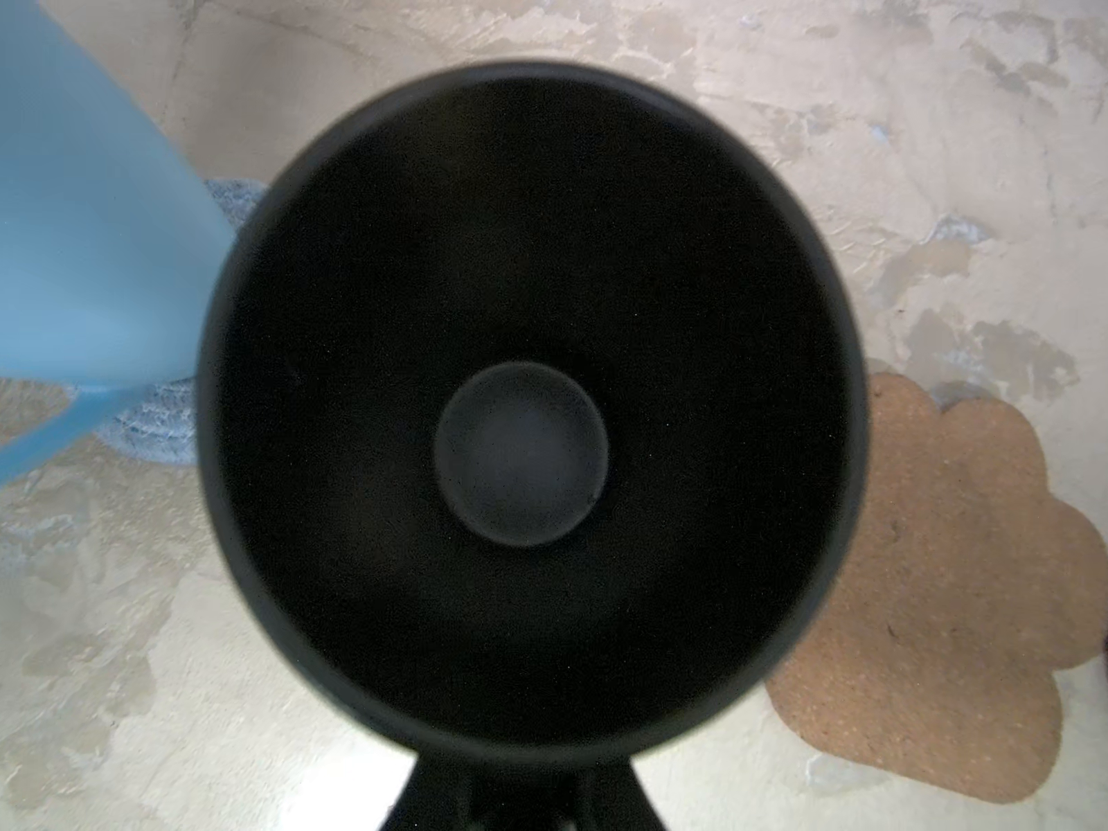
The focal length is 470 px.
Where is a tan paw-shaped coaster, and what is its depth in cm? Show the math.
Pixel: (969, 598)
Edges: (898, 773), (1019, 414)
Size in the image = sqrt((1019 - 898)^2 + (773 - 414)^2) = 379 px
Actual size: about 12.0 cm
Depth = focal length * actual size / size in the image = 470 * 12.0 / 379 = 14.9 cm
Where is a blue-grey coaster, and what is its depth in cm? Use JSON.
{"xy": [152, 431], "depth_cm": 17.0}
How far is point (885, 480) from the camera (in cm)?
16.1
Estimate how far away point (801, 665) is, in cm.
15.2
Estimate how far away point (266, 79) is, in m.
0.202
